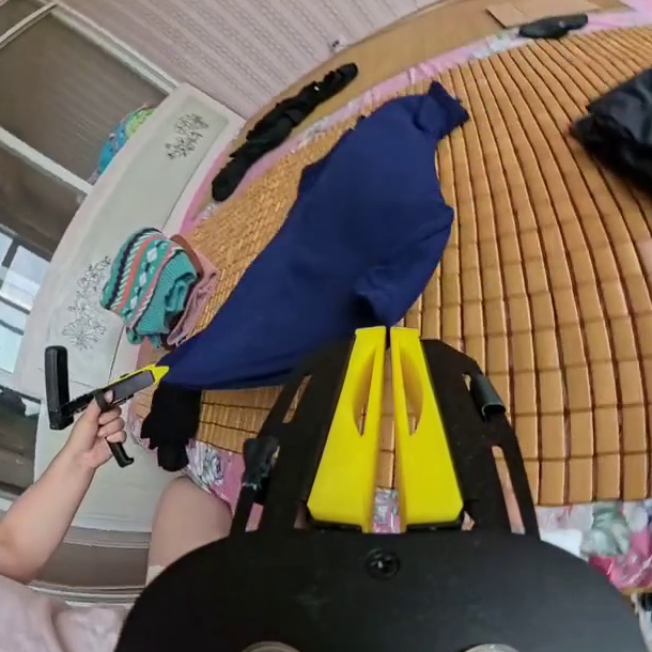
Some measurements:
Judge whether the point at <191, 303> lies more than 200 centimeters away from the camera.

No.

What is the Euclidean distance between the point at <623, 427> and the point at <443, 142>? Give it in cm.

47.3 centimeters.

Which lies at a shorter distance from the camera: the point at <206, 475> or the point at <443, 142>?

The point at <443, 142>.

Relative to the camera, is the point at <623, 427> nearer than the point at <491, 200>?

Yes.

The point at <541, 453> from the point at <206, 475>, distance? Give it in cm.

56.6 centimeters.

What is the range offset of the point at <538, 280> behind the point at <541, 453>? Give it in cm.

4.9 centimeters.

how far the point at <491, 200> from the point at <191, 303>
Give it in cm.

73.6 centimeters.

